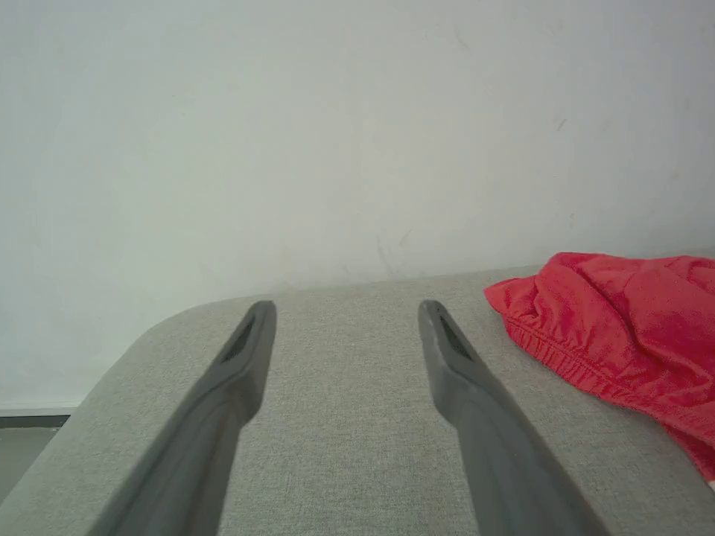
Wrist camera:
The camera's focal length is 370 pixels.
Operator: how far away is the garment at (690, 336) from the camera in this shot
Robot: Around 19.7 cm
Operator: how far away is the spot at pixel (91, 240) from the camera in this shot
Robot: Around 55.2 cm
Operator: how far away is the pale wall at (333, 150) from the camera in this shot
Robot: Around 46.8 cm
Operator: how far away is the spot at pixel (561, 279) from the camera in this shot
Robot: Around 26.3 cm
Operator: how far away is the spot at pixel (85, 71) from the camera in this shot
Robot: Around 43.0 cm
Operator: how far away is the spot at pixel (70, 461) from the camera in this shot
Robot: Around 27.5 cm
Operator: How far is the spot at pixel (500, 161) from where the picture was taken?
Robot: Around 46.3 cm
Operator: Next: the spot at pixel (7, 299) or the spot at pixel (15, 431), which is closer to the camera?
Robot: The spot at pixel (7, 299)
